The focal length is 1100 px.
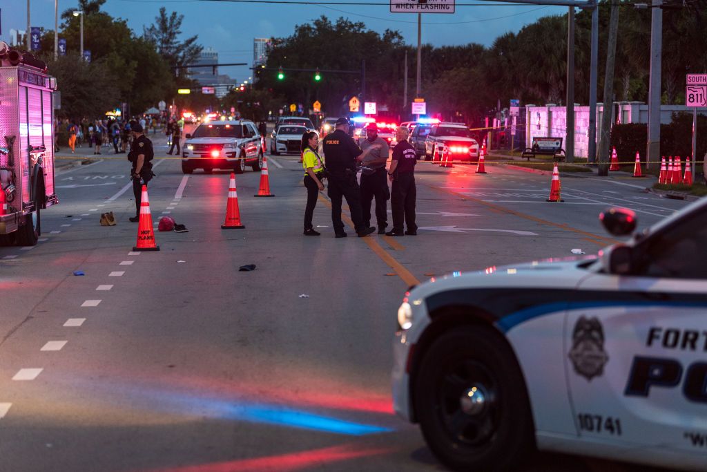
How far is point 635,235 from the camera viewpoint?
16.1 ft

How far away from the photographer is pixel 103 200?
26.1 m

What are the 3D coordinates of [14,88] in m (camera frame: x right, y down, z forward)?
(-4.66, -2.02, 15.07)

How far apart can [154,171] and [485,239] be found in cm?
2458

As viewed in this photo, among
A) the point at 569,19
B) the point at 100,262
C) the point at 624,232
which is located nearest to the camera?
the point at 624,232

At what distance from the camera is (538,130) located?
57312 millimetres

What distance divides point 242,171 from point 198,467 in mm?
32646

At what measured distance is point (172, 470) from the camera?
18.5 feet

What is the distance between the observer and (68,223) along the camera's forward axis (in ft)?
66.1

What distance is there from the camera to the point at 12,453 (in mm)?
5941

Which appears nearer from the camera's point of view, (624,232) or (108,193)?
(624,232)

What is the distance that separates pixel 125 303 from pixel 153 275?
6.76ft

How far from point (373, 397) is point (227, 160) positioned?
30176 mm

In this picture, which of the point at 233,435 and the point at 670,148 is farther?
the point at 670,148

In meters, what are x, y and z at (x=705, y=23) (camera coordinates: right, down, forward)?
(15.06, -9.07, 46.97)

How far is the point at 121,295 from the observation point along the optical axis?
37.8 ft

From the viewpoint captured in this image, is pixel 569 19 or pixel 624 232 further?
pixel 569 19

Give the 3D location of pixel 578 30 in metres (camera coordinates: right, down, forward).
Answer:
(14.16, -12.96, 69.12)

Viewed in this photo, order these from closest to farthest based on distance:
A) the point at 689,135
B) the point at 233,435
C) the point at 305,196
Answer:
1. the point at 233,435
2. the point at 305,196
3. the point at 689,135

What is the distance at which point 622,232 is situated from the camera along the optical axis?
4672mm

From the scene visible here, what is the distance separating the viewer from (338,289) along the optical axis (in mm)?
11820

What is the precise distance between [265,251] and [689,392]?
11095 millimetres

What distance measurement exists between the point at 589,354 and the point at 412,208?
1264 centimetres
